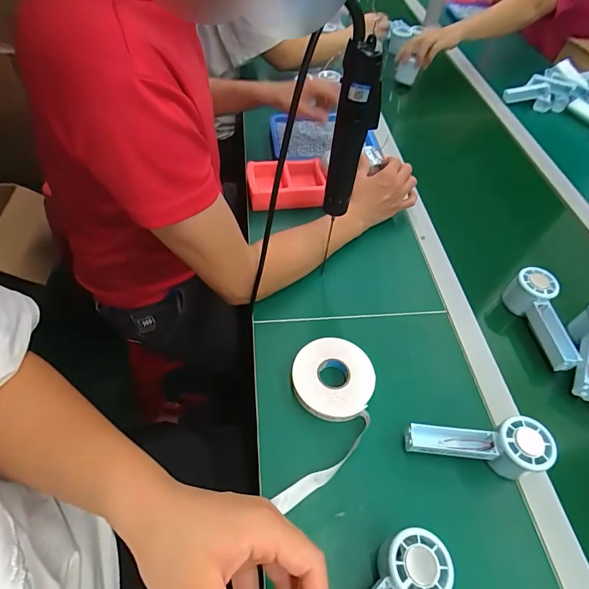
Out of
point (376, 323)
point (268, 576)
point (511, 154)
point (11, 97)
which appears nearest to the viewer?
point (268, 576)

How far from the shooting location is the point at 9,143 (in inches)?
55.67

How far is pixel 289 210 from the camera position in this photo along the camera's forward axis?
0.72m

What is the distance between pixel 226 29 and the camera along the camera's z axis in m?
0.86

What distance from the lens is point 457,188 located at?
180.7 cm

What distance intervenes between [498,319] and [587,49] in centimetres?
120.1

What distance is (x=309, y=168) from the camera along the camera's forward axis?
743mm

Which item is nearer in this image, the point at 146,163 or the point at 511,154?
the point at 146,163

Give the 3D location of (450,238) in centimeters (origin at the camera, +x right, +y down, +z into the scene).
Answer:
(85.9, -31.0, 208.9)

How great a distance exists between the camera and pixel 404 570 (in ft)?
1.11

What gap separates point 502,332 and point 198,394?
746 mm

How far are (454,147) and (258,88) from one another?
104.4 centimetres

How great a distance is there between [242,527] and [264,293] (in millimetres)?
351

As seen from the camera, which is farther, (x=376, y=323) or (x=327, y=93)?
(x=327, y=93)

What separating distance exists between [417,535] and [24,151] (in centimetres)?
173.2

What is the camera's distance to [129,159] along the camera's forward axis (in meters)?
0.37

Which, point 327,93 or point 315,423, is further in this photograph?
point 327,93

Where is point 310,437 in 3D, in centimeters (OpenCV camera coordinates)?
(1.9, 17.0, 45.4)

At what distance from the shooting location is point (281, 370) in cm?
50.5

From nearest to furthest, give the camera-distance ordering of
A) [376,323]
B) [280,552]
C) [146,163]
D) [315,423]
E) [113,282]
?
1. [280,552]
2. [146,163]
3. [315,423]
4. [376,323]
5. [113,282]

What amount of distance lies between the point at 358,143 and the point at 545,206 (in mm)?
1675

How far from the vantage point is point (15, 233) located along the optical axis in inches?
53.42

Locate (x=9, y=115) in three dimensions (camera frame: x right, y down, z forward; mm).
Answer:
(-1009, -634, 1347)
